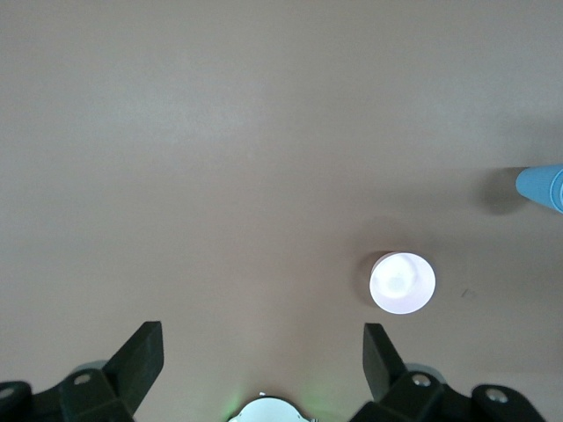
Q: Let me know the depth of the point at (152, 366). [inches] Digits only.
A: 5.5
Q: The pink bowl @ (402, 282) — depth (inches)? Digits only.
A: 26.2
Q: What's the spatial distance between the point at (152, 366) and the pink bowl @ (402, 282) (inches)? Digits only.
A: 23.7
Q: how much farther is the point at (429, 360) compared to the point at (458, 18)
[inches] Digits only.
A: 5.0
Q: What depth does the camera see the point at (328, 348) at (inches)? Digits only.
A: 27.6
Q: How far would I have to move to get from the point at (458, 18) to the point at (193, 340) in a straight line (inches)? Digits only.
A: 30.7
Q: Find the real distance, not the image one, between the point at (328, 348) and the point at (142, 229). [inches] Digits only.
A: 17.5
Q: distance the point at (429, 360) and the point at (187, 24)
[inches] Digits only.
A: 31.2
